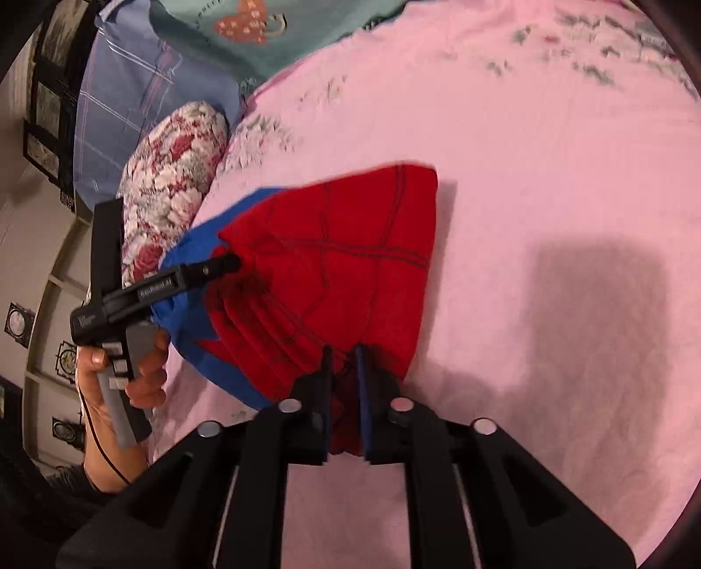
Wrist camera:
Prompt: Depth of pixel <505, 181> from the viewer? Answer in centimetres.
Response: Approximately 13.0 cm.

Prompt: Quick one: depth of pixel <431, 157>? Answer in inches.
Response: Close to 6.8 in.

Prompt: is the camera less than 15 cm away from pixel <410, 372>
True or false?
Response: true

